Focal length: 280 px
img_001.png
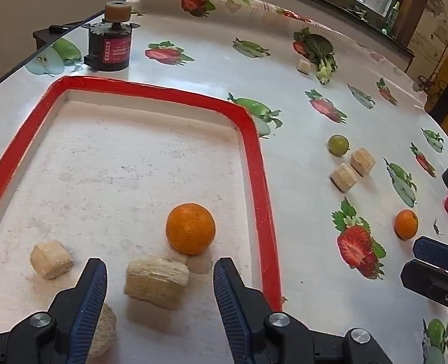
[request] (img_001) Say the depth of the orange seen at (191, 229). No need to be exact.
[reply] ~180 mm
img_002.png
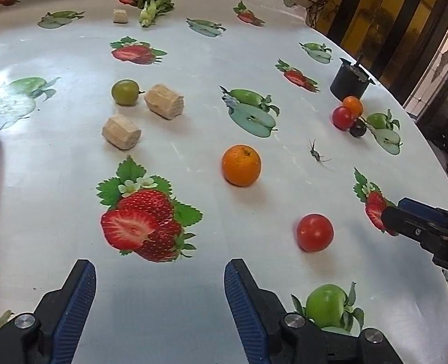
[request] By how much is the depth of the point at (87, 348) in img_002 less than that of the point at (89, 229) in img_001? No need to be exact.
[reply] 52 mm
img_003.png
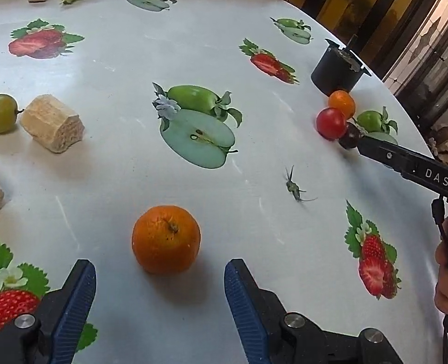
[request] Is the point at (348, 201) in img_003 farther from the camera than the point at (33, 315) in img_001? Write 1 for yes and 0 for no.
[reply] 1
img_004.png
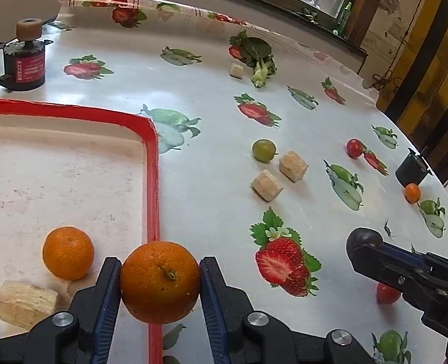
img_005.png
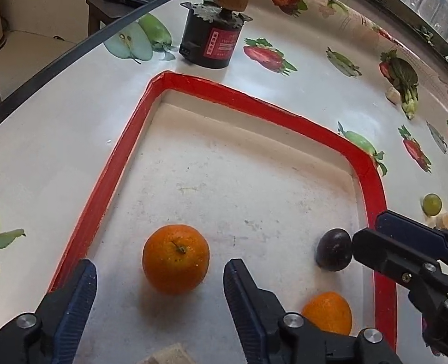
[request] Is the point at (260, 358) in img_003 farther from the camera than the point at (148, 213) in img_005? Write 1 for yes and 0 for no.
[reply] 0
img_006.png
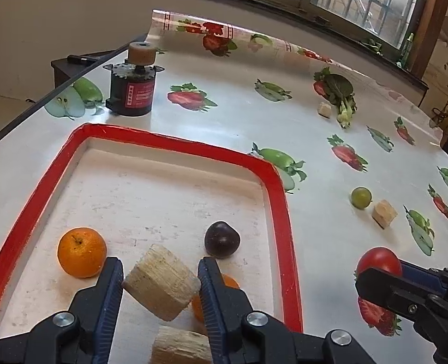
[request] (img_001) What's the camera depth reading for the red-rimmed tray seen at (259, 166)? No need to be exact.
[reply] ~245 mm
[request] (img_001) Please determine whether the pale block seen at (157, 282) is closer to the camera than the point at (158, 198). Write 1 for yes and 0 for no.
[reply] 1
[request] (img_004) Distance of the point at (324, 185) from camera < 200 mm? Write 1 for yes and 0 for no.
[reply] 0
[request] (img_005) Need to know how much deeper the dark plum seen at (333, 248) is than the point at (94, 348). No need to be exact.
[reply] ~61 mm
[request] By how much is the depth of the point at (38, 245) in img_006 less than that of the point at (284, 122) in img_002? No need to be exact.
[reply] 161 mm
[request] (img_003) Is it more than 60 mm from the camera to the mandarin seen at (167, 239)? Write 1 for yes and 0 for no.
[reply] 1
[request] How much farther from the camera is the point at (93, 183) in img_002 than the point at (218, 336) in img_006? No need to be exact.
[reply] 122 mm
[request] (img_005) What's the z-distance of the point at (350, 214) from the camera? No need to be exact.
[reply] ~228 mm
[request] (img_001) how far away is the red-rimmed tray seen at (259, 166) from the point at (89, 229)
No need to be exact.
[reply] ~147 mm
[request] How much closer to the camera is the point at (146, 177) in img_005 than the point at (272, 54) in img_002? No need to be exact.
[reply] 300 mm
